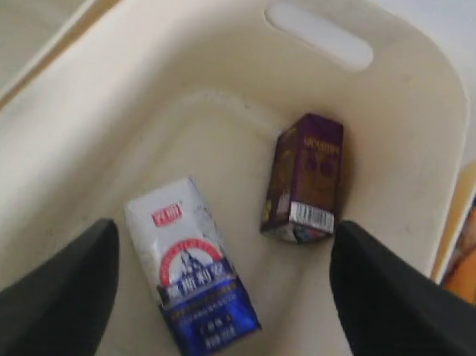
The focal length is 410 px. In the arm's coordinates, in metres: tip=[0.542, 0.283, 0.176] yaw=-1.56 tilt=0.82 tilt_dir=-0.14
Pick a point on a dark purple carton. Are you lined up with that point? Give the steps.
Dark purple carton: at (300, 205)
Where the gripper would land, going straight down: (189, 292)
Gap right in the image ~ 0.068 m
Gap up in the image ~ 0.053 m
Image right, in the arm's axes = (cos(yaw), sin(yaw)) = (cos(-1.56), sin(-1.56)) = (0.011, -1.000)
Image up, in the arm's axes = (-sin(yaw), cos(yaw)) = (1.000, 0.011)
Move = gap right * image right + gap up * image up = 0.068 * (0.011, -1.000) + 0.053 * (1.000, 0.011) = (0.054, -0.067) m
Target = tip + move = (0.542, 0.283) + (0.054, -0.067) = (0.596, 0.216) m
Length of the move = sqrt(0.054**2 + (-0.067)**2) = 0.086 m
Lined up (within 0.02 m)? 0.086 >= 0.02, so no
